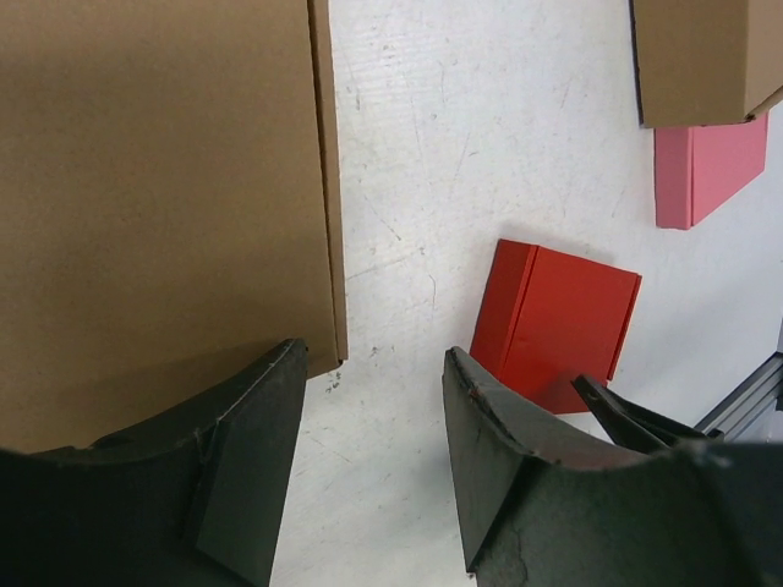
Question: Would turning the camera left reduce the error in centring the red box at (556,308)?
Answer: No.

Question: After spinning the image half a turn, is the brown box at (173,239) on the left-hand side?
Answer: No.

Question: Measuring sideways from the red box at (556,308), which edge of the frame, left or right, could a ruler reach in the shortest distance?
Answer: Right.

